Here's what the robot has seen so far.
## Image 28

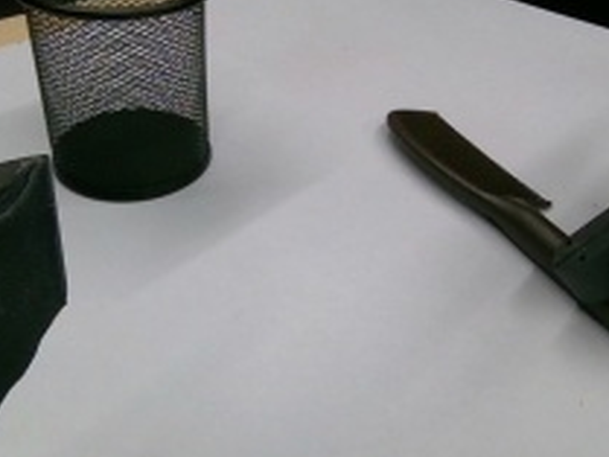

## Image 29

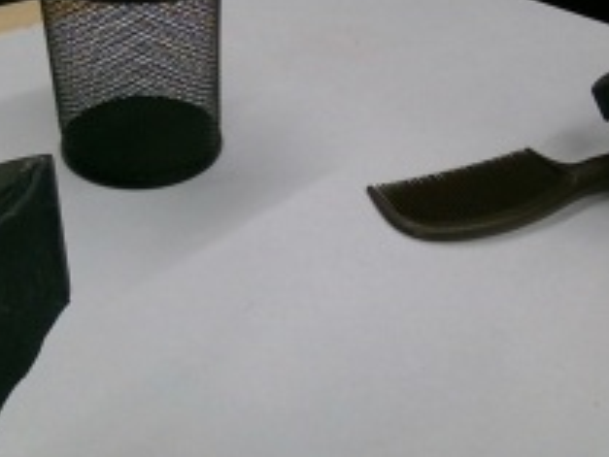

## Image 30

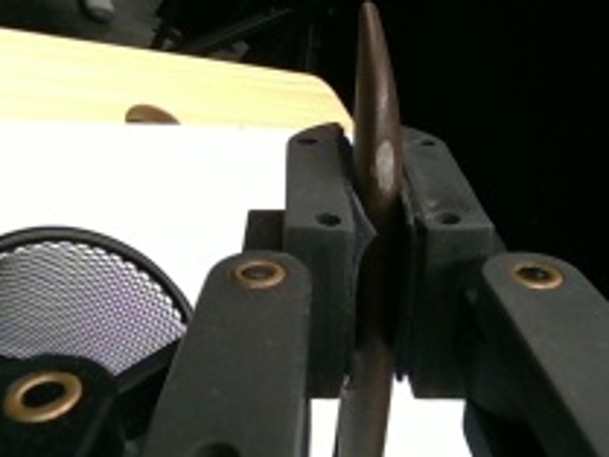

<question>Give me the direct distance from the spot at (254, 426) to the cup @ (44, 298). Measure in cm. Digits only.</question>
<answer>19.9</answer>
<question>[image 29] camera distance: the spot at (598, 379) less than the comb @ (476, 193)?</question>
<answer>Yes</answer>
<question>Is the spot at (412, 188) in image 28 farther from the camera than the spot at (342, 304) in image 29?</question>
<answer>Yes</answer>
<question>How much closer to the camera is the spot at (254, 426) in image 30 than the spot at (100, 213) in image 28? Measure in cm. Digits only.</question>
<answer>25.2</answer>
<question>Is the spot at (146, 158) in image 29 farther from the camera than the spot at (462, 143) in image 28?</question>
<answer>No</answer>
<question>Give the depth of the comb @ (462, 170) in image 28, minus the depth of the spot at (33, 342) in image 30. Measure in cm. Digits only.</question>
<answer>8.3</answer>
